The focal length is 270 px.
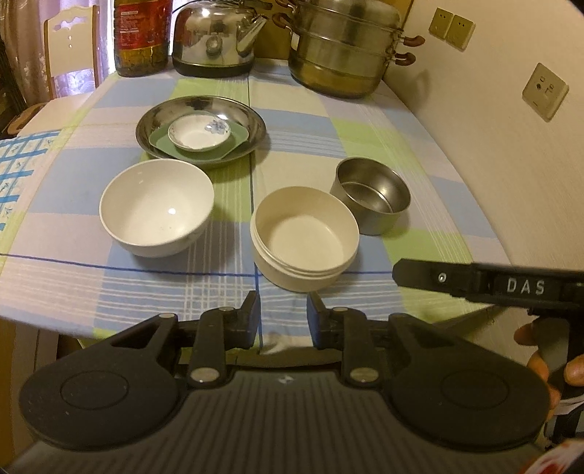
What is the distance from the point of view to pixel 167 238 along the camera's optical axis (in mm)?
287

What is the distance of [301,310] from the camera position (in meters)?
0.280

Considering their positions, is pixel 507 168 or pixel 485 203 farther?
pixel 485 203

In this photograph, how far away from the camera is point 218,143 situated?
1.290 ft

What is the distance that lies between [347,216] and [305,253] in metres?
0.065

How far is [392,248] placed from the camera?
353mm

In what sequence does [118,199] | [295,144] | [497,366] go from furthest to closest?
[295,144] > [118,199] > [497,366]

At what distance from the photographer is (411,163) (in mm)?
502

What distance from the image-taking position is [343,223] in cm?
31.6

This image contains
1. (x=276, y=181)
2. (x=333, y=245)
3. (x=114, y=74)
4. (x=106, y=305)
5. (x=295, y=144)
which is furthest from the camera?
(x=114, y=74)

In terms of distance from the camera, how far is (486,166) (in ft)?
1.481

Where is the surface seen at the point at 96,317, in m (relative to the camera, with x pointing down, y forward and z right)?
(0.091, 0.224, -0.197)

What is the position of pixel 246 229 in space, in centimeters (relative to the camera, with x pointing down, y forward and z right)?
(-0.1, 33.5, -4.7)

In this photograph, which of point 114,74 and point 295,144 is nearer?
point 295,144

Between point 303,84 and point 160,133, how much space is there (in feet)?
1.330

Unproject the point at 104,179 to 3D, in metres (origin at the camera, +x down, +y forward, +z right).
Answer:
(-0.076, 0.334, -0.266)

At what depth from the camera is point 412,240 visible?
14.54 inches

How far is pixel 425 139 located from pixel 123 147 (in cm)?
66.3

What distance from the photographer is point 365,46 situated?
19.69 inches

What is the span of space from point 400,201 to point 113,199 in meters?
0.376

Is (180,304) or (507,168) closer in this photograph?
(180,304)

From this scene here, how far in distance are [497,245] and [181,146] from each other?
0.594 meters
